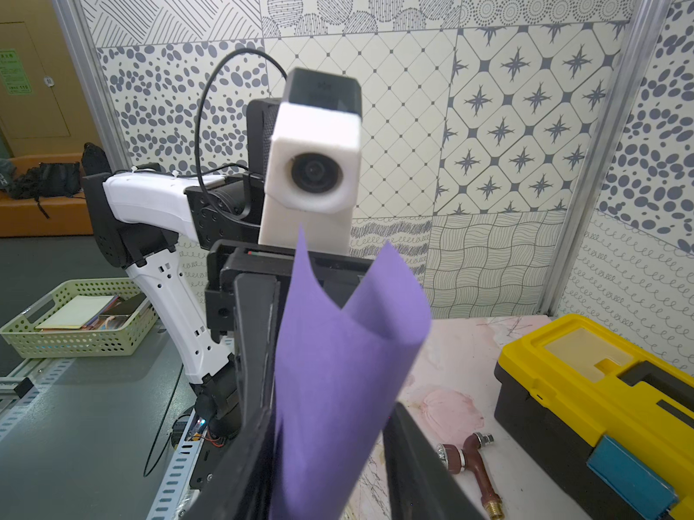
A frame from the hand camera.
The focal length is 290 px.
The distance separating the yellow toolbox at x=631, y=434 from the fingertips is 17.7 inches.
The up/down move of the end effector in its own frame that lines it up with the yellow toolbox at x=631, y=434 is 9.3 inches down.
